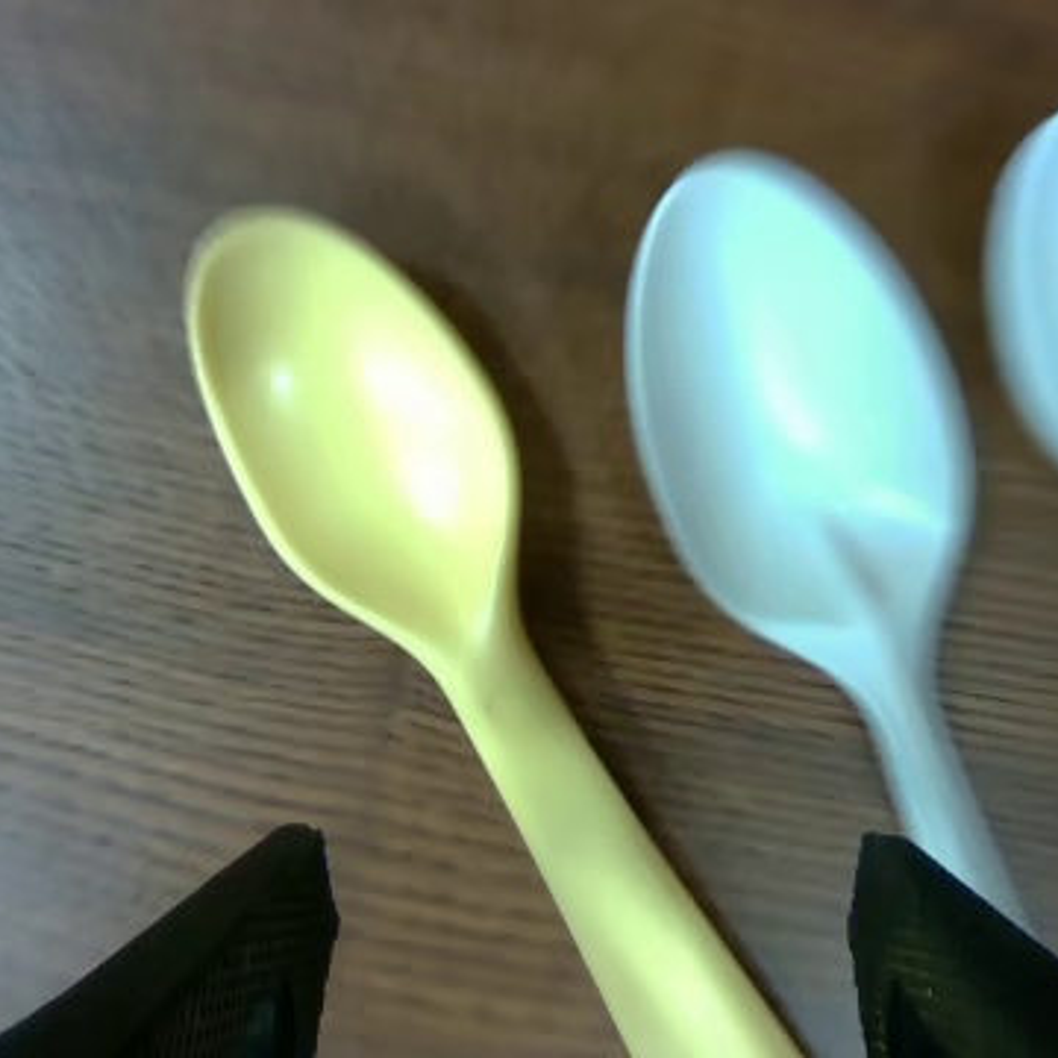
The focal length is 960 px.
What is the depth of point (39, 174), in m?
0.123
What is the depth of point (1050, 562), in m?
0.128
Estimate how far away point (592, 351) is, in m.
0.125
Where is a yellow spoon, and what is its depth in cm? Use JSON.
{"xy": [360, 427], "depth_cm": 11.7}
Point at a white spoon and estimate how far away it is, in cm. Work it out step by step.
Position in the image: (797, 421)
Endpoints: (689, 563), (968, 524)
Apparent size = sqrt((968 - 689)^2 + (563 - 524)^2) = 282 px
True size ≈ 3.7 cm
Depth = focal length * true size / apparent size = 960 * 3.7 / 282 = 12.6 cm
